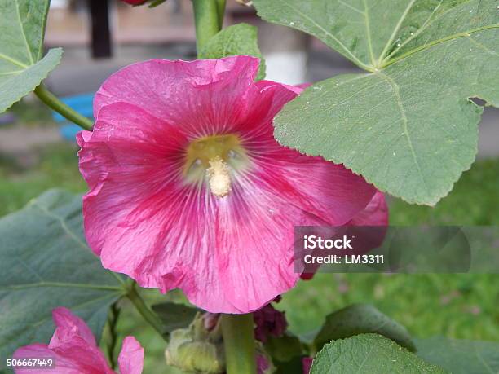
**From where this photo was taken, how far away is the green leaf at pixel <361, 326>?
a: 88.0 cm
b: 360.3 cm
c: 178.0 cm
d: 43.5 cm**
d: 43.5 cm

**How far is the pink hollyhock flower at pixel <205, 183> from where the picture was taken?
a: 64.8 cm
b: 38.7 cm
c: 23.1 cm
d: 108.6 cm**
b: 38.7 cm

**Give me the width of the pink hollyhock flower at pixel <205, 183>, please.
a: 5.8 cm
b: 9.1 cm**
b: 9.1 cm

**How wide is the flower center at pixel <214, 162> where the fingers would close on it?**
2.2 cm

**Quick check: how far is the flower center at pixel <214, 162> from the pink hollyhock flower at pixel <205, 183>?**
0.9 cm

